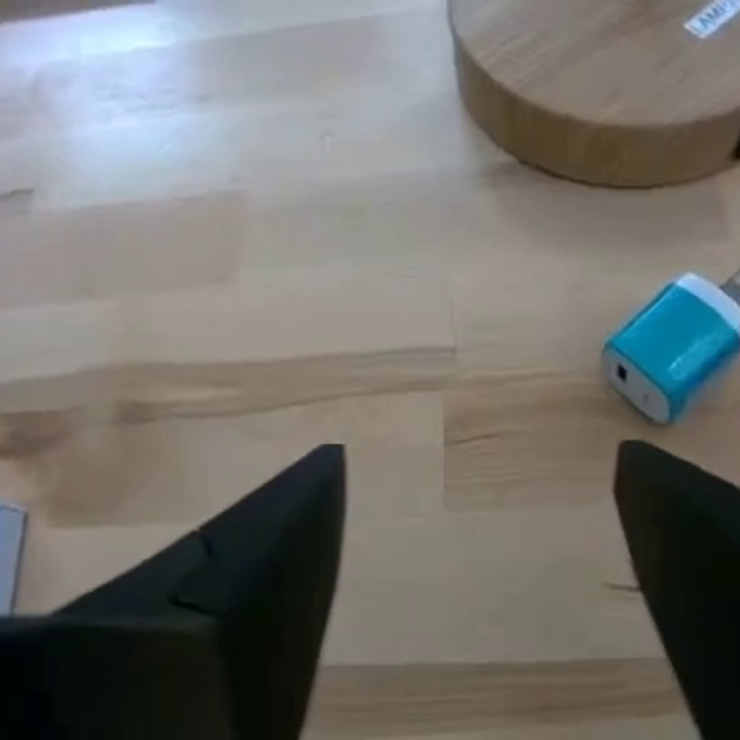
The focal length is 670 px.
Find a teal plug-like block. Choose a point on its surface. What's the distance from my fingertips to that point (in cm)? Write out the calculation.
Where the fingertips would meet: at (499, 480), depth ≈ 10.9 cm
Teal plug-like block: at (677, 346), depth ≈ 19.2 cm
Ahead = object depth - fingertip depth = 19.2 - 10.9 = 8.3 cm
Right of the fingertips ≈ 5.9 cm
Down from the fingertips ≈ -2.4 cm
Total distance = √(ahead² + right² + down²) = √(8.3² + 5.9² + (-2.4)²) = 10.5 cm
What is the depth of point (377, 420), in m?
0.227
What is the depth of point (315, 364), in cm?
23.7
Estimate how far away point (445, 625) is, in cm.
20.1
